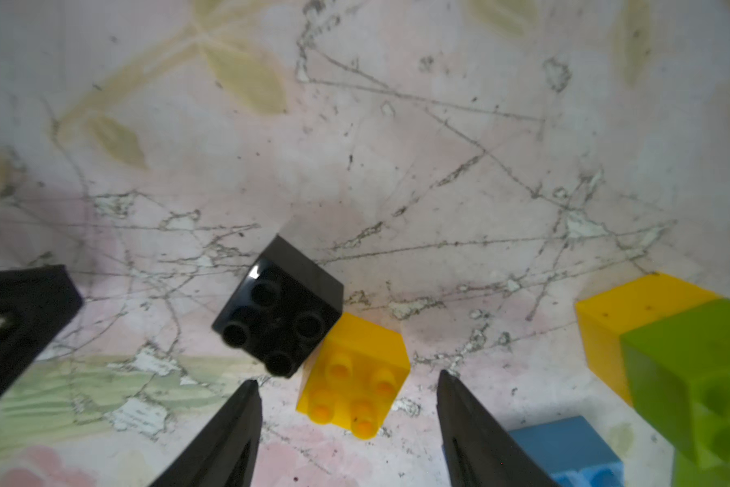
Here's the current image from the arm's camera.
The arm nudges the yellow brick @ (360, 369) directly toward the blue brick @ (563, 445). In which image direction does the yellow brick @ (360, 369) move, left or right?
Right.

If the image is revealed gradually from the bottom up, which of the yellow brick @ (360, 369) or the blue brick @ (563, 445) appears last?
The yellow brick.

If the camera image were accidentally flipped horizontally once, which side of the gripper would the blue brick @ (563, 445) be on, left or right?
Left.

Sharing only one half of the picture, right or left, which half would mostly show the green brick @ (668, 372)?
Right.

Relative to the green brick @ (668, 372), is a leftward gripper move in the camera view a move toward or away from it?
Away from.

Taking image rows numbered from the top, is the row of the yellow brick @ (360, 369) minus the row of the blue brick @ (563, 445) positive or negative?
Negative.

